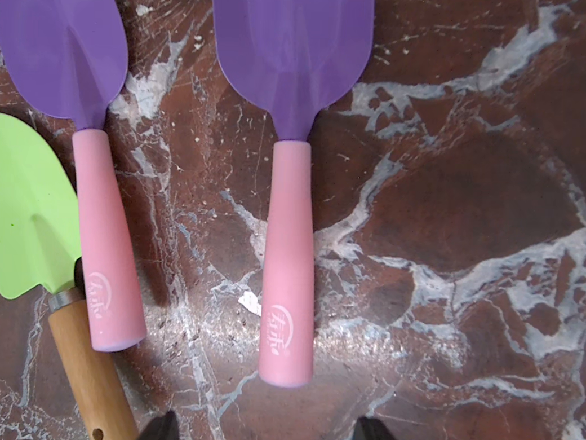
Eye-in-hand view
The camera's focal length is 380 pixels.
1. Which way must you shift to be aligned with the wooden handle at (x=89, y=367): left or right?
Left
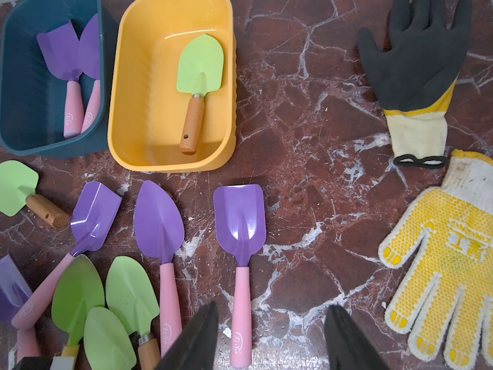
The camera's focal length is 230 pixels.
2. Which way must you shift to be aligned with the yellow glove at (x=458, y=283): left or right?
Right
